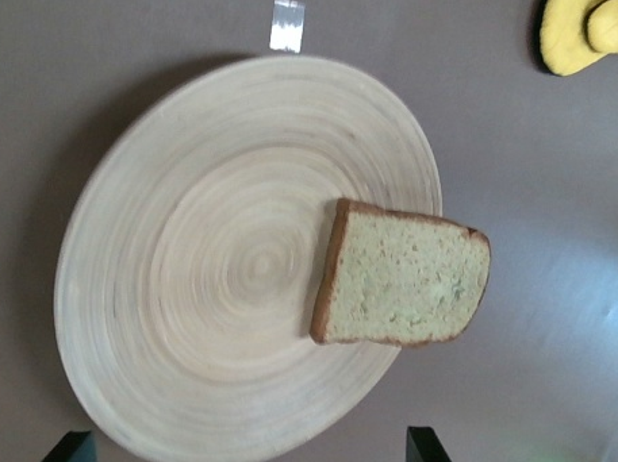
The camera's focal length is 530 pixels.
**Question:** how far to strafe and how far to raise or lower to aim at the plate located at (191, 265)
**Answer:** Shift it 5.4 cm to the left and 2.9 cm up.

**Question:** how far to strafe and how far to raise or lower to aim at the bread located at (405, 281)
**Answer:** Shift it 10.4 cm to the right and 0.7 cm up.

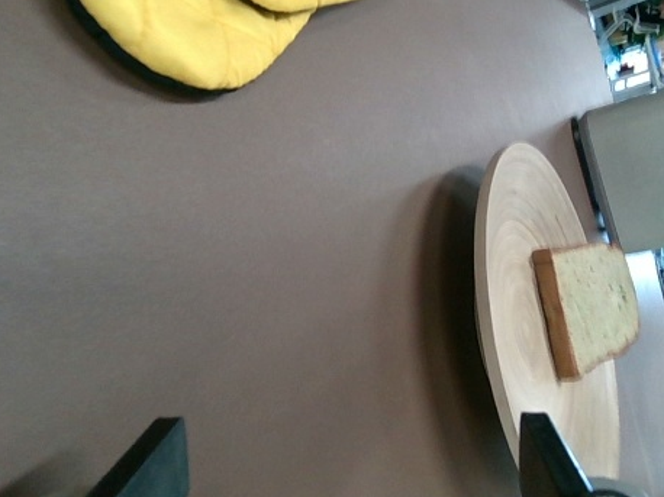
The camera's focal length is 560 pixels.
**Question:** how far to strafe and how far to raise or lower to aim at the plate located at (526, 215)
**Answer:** Shift it 12.7 cm to the right and 3.2 cm up.

